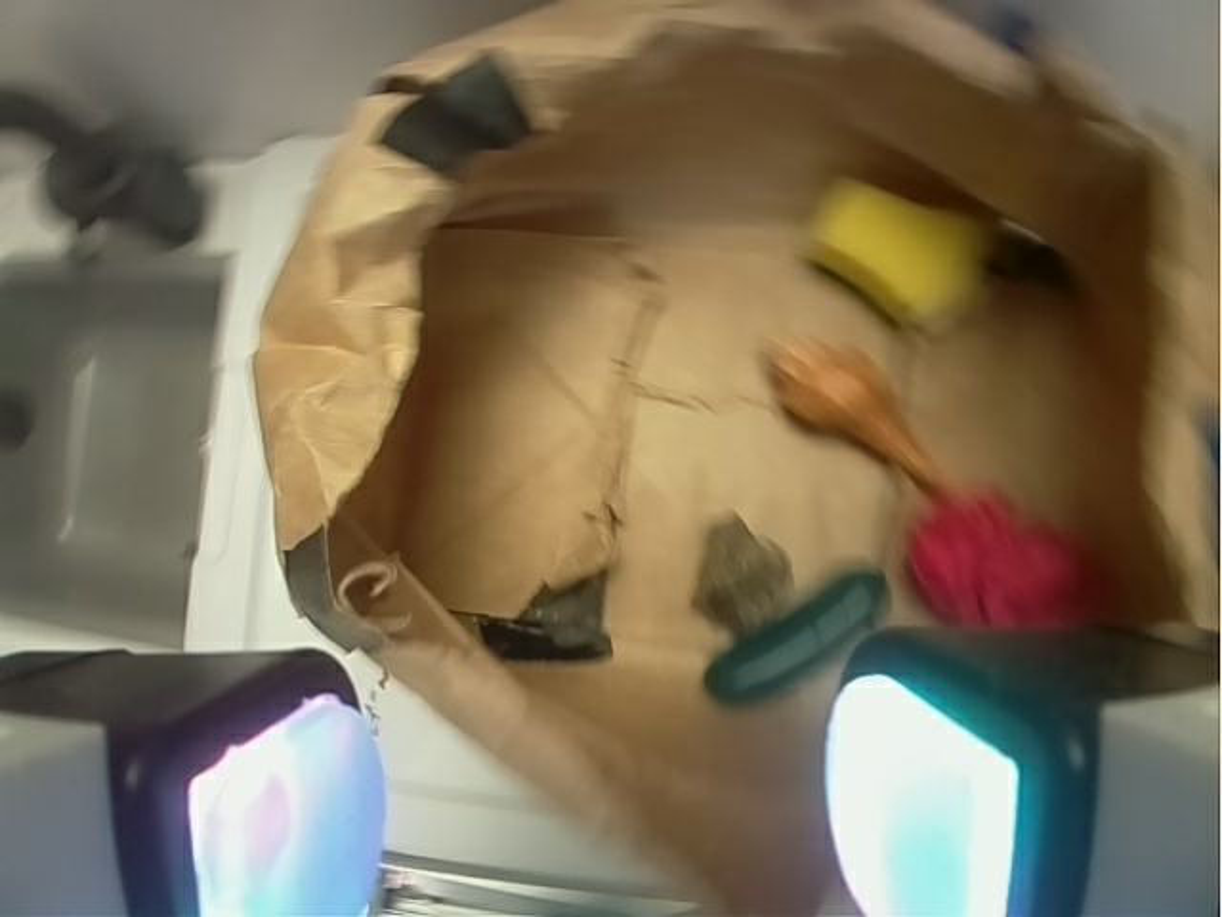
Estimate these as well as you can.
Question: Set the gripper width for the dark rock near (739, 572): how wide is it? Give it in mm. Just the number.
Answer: 39

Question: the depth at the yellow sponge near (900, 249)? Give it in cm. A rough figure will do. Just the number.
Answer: 22

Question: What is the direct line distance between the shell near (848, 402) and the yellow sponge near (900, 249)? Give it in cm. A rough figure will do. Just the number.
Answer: 6

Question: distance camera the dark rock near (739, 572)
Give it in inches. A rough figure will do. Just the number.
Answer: 8

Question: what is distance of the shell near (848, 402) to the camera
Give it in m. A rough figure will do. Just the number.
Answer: 0.22

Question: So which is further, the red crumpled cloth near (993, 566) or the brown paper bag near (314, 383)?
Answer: red crumpled cloth

